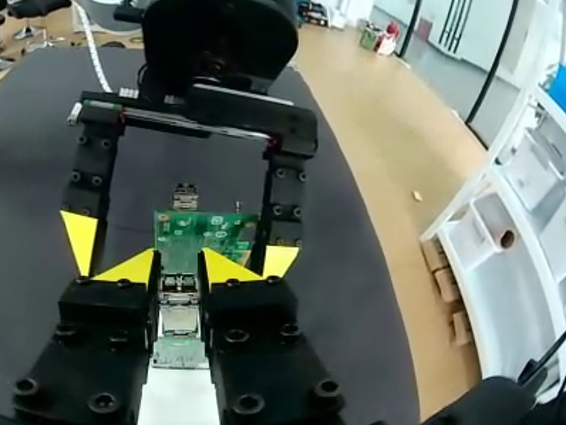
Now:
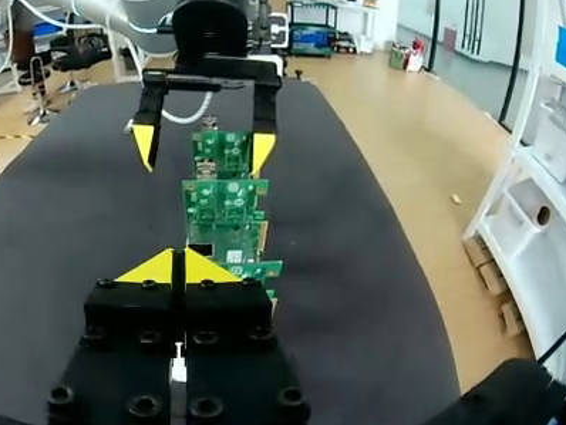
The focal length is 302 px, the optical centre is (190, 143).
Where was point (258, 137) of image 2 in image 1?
[276, 246]
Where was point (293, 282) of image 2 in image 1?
hidden
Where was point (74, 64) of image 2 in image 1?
[30, 11]
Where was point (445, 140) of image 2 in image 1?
[411, 131]
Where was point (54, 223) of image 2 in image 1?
out of view
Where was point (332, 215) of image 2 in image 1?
[322, 268]
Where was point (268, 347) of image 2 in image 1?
on the gripper
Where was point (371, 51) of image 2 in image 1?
[343, 27]
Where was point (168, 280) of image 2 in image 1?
on the gripper
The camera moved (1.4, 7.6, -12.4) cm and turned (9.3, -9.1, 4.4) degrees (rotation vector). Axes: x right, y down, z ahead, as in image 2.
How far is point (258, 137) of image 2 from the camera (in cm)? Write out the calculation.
In image 1: (276, 246)
Lens distortion: too large to triangulate
Depth ≈ 24.9 cm
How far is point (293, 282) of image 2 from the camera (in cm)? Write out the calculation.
In image 1: hidden, so can't triangulate
Depth ≈ 29.0 cm
